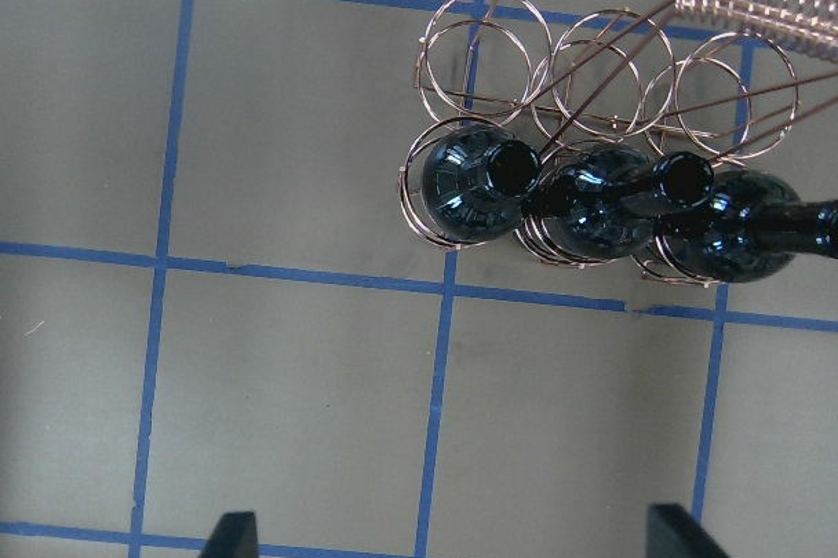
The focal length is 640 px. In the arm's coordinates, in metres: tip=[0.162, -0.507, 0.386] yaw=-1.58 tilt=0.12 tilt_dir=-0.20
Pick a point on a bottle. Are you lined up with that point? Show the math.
Bottle: pixel (481, 171)
Going straight down, the gripper lands at: (406, 366)
Gap right in the image ≈ 0.030 m
Gap up in the image ≈ 0.115 m
Image right, in the arm's axes = (cos(yaw), sin(yaw)) = (cos(-1.58), sin(-1.58)) = (-0.009, -1.000)
Image up, in the arm's axes = (-sin(yaw), cos(yaw)) = (1.000, -0.009)
Move = gap right × image right + gap up × image up = 0.030 × (-0.009, -1.000) + 0.115 × (1.000, -0.009) = (0.115, -0.031) m
Goal = tip + move = (0.162, -0.507) + (0.115, -0.031) = (0.277, -0.538) m
Length of the move = √(0.115² + (-0.031)²) = 0.119 m
Lined up (within 0.02 m)? 0.119 ≥ 0.02, so no
